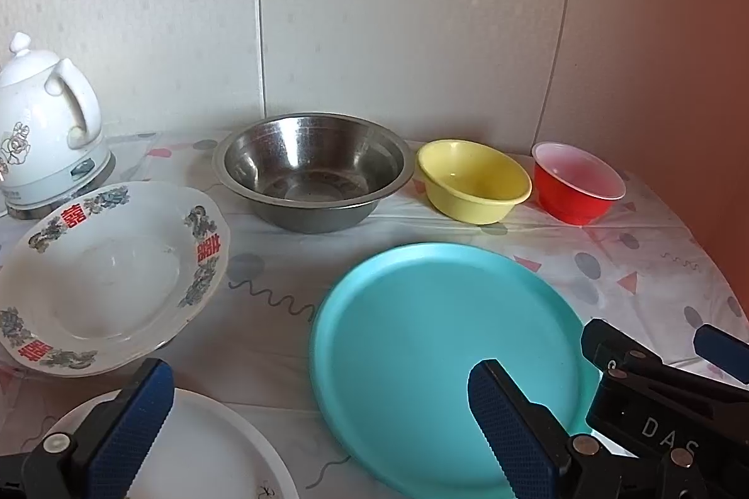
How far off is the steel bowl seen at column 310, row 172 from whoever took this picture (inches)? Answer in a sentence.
The steel bowl seen at column 310, row 172 appears at a camera distance of 15.8in.

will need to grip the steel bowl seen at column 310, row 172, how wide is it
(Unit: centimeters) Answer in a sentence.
The true width of the steel bowl seen at column 310, row 172 is 16.1cm.

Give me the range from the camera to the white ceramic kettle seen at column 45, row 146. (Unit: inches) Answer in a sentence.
From the viewpoint of this photo, the white ceramic kettle seen at column 45, row 146 is 12.2in away.

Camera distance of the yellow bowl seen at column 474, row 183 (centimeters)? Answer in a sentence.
The z-distance from the camera to the yellow bowl seen at column 474, row 183 is 38.8cm.

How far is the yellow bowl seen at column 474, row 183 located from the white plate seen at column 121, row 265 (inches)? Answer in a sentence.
The distance from the yellow bowl seen at column 474, row 183 to the white plate seen at column 121, row 265 is 14.0in.

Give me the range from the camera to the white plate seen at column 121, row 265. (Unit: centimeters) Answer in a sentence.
The white plate seen at column 121, row 265 sits 29.2cm from the camera.

